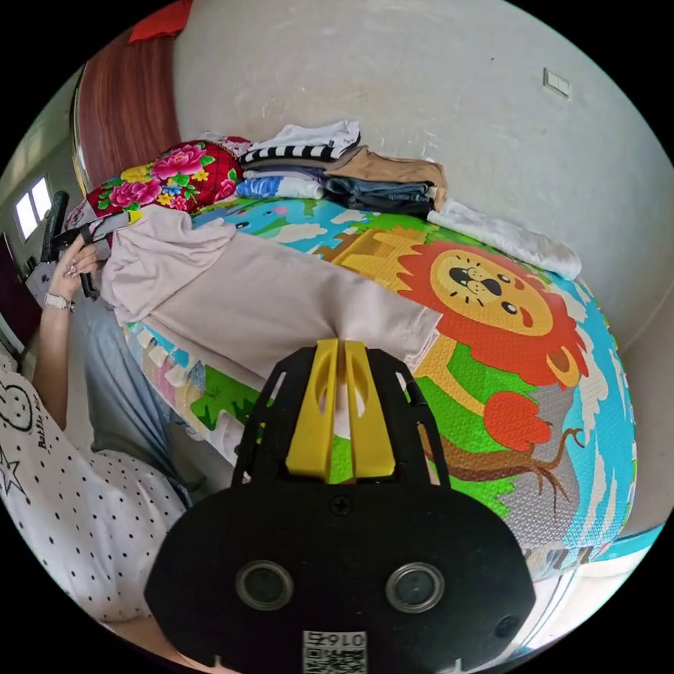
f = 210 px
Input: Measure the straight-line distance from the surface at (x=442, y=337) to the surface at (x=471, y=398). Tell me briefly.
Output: Close to 11.6 centimetres.
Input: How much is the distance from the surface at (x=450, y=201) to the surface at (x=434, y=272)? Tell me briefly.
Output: It comes to 68.8 centimetres.
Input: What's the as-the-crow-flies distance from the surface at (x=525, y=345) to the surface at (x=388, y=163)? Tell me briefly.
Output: Straight line: 96.9 centimetres.
